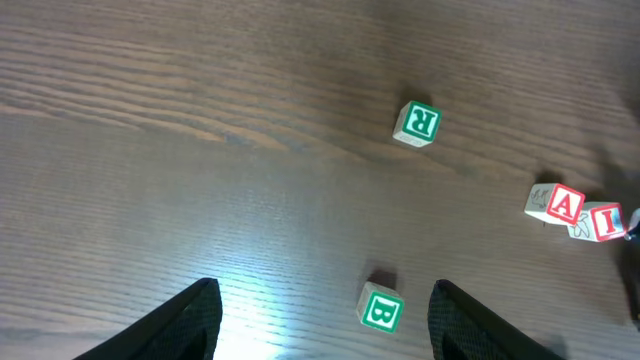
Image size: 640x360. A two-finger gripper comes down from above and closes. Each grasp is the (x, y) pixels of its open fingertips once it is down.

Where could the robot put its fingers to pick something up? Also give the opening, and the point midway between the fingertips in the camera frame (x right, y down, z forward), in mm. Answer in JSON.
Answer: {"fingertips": [[535, 229], [553, 177]], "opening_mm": 54, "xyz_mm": [212, 22, 307]}

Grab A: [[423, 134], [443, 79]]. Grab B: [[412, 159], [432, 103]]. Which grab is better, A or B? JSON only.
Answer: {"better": "B", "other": "finger_hits_object"}

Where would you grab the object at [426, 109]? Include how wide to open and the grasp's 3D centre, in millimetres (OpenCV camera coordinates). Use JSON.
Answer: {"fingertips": [[386, 117], [438, 137]], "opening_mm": 53, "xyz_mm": [84, -50, 304]}

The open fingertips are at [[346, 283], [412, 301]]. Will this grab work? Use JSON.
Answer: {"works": true}

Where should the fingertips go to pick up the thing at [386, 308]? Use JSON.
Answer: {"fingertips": [[349, 293], [404, 311]]}

